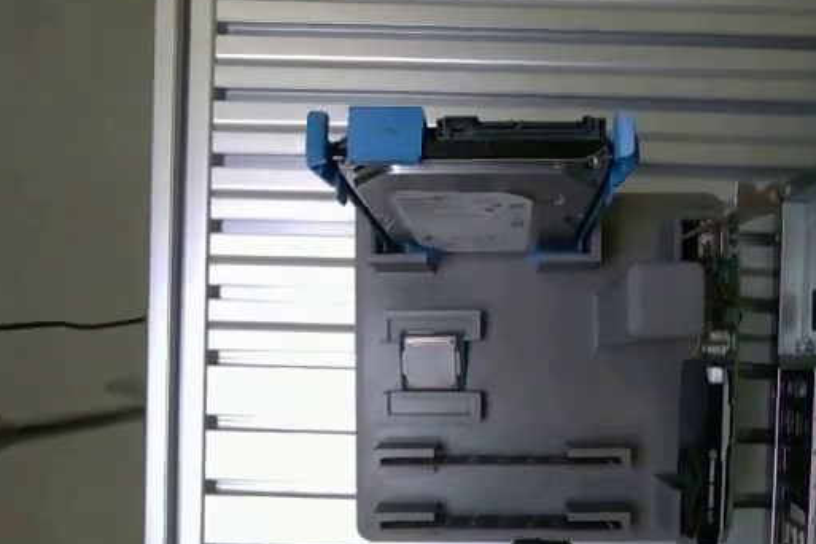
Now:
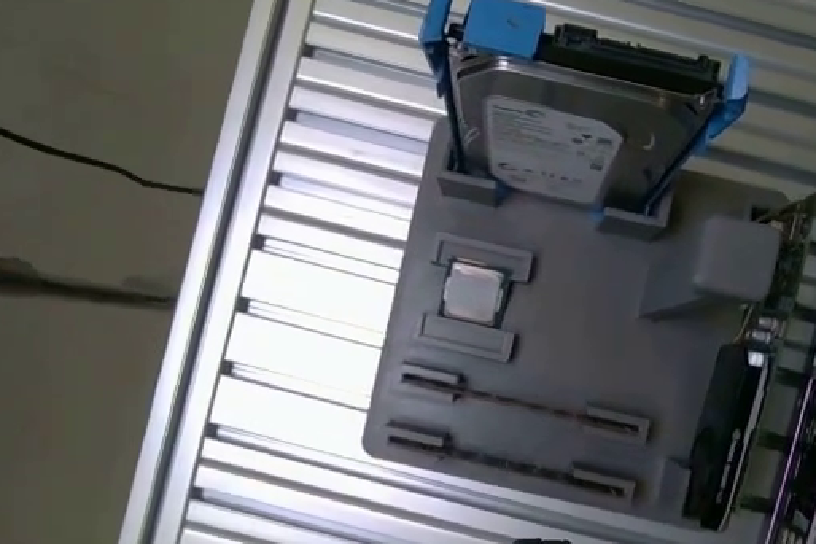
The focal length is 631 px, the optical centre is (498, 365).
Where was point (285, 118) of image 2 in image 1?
[210, 231]
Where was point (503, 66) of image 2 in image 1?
[395, 169]
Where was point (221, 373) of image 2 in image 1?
[206, 492]
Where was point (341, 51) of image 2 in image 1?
[249, 153]
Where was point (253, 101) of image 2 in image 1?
[175, 221]
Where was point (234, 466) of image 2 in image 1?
out of view
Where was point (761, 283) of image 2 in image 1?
[694, 319]
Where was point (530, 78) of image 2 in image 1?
[424, 175]
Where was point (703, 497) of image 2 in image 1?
[696, 516]
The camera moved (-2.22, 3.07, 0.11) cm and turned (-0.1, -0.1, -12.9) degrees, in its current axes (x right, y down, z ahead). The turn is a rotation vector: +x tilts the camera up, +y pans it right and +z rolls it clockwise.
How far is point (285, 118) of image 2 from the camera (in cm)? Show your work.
Match in image 1: (210, 231)
Lens distortion: small
Corrected for the turn = (210, 231) rotated by (0.1, 0.1, 12.9) degrees = (248, 169)
Disparity in y = 169 - 118 = 51 px
Pixels from centre = 169 - 365 = -196 px
Depth = (focal length × move down - pixels from centre × move ahead) / disparity = (631 × 3.07 - (-196) × 0.11) / 51 = (1937.17 - (-21.56)) / 51 = 1958.73 / 51 = 38.4 cm
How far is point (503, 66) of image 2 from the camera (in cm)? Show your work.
Match in image 1: (395, 169)
Lens distortion: small
Corrected for the turn = (395, 169) rotated by (0.1, 0.1, 12.9) degrees = (443, 150)
Disparity in y = 150 - 66 = 84 px
Pixels from centre = 150 - 365 = -215 px
Depth = (focal length × move down - pixels from centre × move ahead) / disparity = (631 × 3.07 - (-215) × 0.11) / 84 = (1937.17 - (-23.65)) / 84 = 1960.82 / 84 = 23.3 cm
